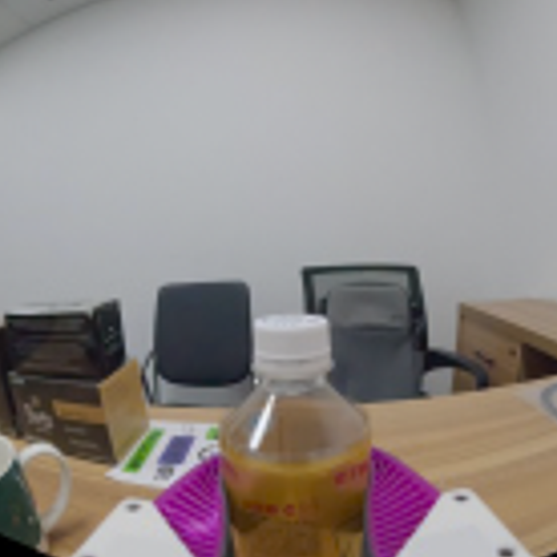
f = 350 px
(1) Is it the case that point 50,98 lies farther from the camera than point 50,377? (yes/no)
Solution: yes
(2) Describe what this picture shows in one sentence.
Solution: A clear plastic bottle of amber liquid with a white cap is close to the camera at a light wooden desk, with two dark chairs, some boxes and a plain pale wall behind it.
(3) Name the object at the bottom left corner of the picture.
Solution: It is a dark green mug with a white handle.
(4) What distance is the wooden tabletop at 514,437 from the camera at? Report lengths in metres.
Solution: 0.32 meters
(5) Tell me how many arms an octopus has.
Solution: An octopus has eight arms.
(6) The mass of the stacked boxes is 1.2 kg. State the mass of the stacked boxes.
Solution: 1.2 kg
(7) Distance of point 324,405 from the lens? Report lengths in metres.
Solution: 0.10 meters
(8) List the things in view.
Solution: Bottle, mug, boxes, printed paper, two chairs, wooden desk, wooden cabinet, wall, magenta ridged gripper fingers
(9) How far back from the lens is point 385,50? Report lengths in metres.
Solution: 1.50 meters
